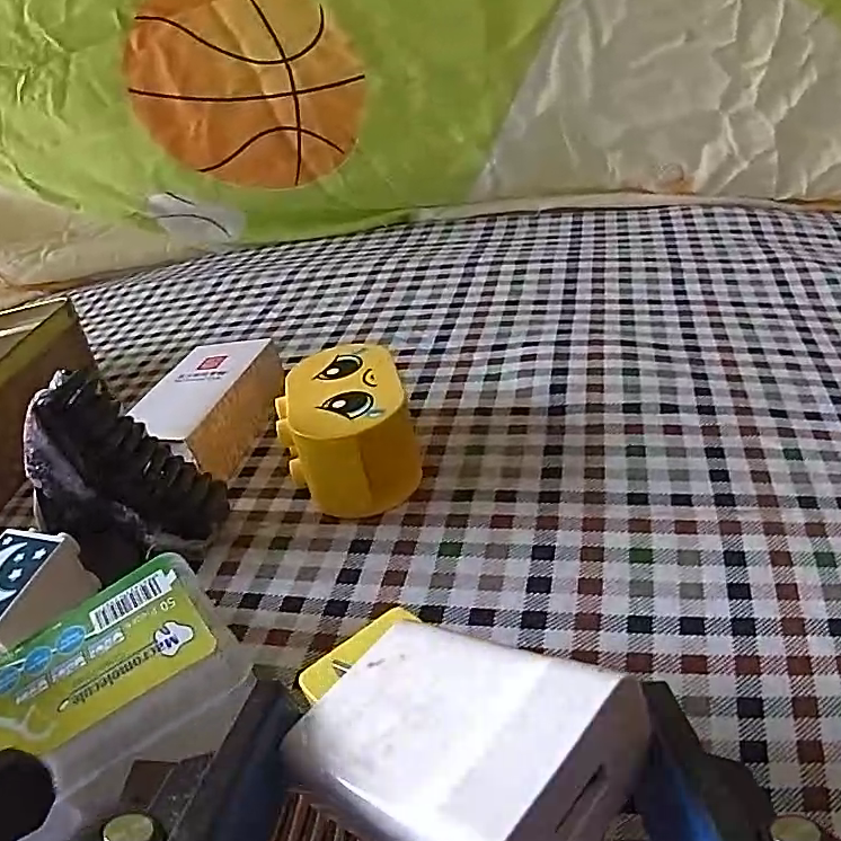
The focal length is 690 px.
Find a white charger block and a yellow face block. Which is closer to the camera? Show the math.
White charger block: at (489, 764), depth ≈ 8.5 cm
Yellow face block: at (345, 414), depth ≈ 20.4 cm
Compare the depths: 8.5 < 20.4
Closer: white charger block
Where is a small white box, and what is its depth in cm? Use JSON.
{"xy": [26, 582], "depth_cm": 16.4}
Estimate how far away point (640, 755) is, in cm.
9.7
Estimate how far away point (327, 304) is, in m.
0.352
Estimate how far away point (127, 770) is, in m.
0.136
